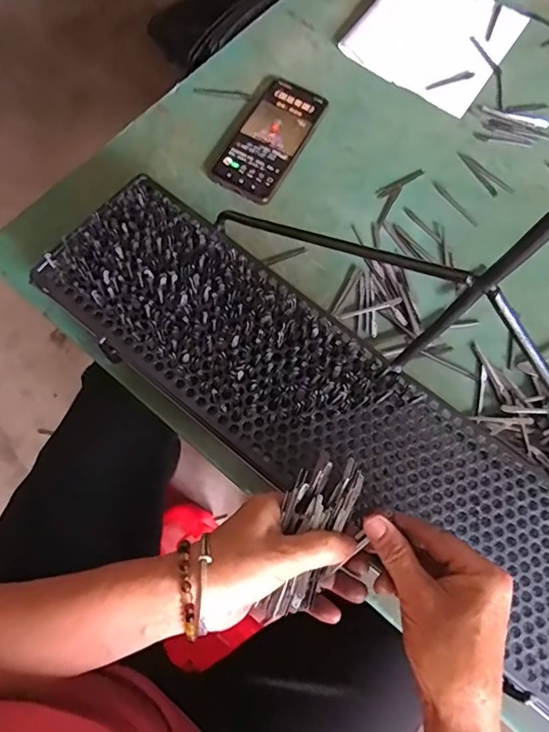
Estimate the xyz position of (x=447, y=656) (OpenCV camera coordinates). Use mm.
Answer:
(97, 162, 272)

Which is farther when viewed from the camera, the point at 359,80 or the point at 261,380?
the point at 359,80

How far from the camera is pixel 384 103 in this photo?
59.1cm

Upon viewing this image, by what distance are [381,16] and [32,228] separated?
1.641 ft

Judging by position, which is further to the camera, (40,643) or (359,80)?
(359,80)

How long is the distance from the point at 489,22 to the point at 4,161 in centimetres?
115.0

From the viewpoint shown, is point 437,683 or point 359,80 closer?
point 437,683

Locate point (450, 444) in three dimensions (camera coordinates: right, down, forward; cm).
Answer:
(18.2, 8.0, 50.2)

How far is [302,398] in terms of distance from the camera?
0.403 m

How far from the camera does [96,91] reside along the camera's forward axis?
154.5cm

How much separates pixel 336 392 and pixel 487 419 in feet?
0.569

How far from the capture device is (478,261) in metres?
0.535

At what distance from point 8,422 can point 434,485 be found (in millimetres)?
961

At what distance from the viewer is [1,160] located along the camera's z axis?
1.249 meters

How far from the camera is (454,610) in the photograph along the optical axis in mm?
283

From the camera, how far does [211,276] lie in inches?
16.46

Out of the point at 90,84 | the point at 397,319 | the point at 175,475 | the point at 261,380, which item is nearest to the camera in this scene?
the point at 261,380

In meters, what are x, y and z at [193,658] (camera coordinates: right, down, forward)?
(-0.086, 0.312, 0.520)

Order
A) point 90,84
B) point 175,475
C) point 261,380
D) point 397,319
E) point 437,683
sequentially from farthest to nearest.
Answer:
point 90,84, point 175,475, point 397,319, point 261,380, point 437,683

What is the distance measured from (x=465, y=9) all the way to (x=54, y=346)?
99.1 cm

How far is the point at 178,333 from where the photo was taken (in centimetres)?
40.6

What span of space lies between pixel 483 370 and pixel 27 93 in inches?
60.84

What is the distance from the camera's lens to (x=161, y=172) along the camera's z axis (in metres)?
0.543
